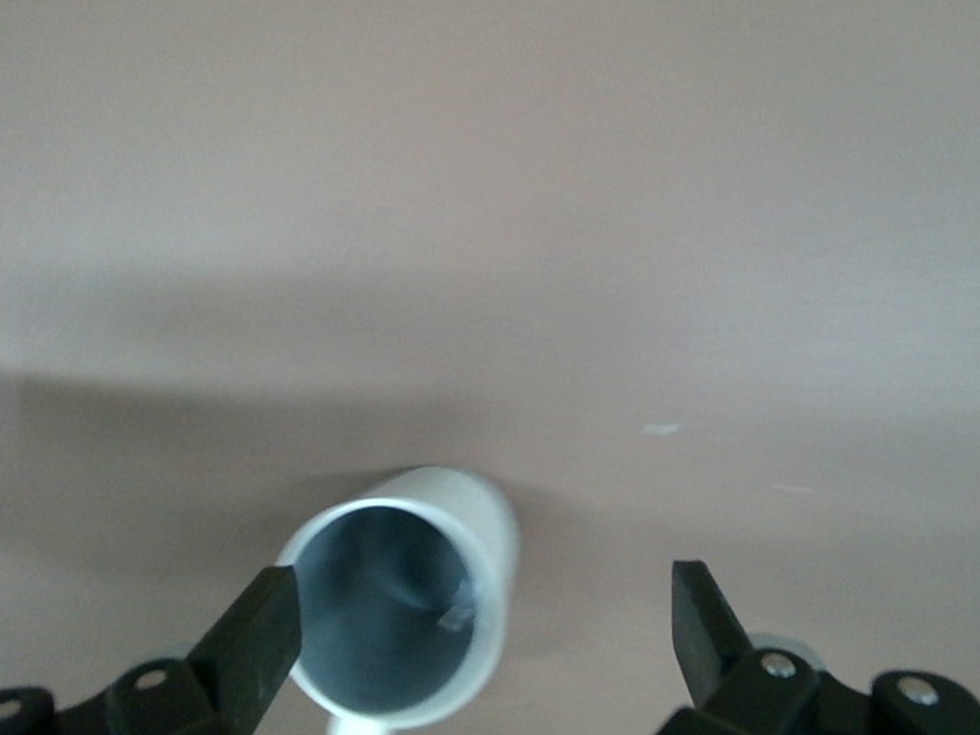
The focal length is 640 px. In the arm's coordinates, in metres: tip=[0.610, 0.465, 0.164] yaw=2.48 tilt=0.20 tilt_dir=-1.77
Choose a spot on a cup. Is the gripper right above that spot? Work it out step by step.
Cup: at (405, 567)
Going straight down, the gripper lands at: (533, 482)
Error right in the image ≈ -0.063 m
Error up in the image ≈ -0.041 m
Image right, in the arm's axes = (cos(yaw), sin(yaw)) = (cos(2.48), sin(2.48)) = (-0.789, 0.614)
Image up, in the arm's axes = (-sin(yaw), cos(yaw)) = (-0.614, -0.789)
Move = error right × image right + error up × image up = -0.063 × (-0.789, 0.614) + (-0.041) × (-0.614, -0.789) = (0.075, -0.006) m
Target = tip + move = (0.610, 0.465) + (0.075, -0.006) = (0.685, 0.459) m
Length of the move = √(0.075² + (-0.006)²) = 0.075 m
Lined up (within 0.02 m)? 0.075 ≥ 0.02, so no
